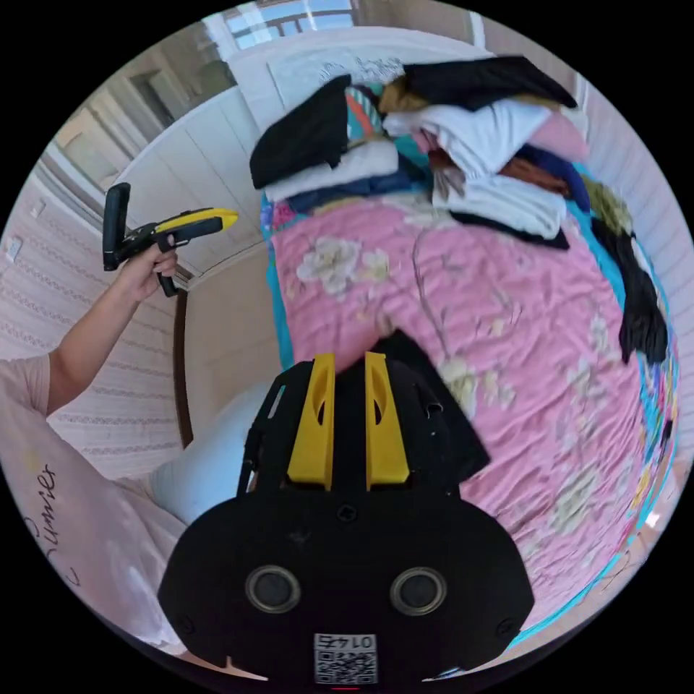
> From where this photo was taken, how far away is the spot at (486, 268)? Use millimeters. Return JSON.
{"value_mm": 315}
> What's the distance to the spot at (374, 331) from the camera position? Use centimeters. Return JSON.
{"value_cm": 32.1}
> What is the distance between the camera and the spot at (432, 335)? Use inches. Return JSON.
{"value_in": 12.0}
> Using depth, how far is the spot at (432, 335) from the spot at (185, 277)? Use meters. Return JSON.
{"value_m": 1.642}
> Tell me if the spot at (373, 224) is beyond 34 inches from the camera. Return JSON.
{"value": false}
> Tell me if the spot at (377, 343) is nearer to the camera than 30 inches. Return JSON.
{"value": true}
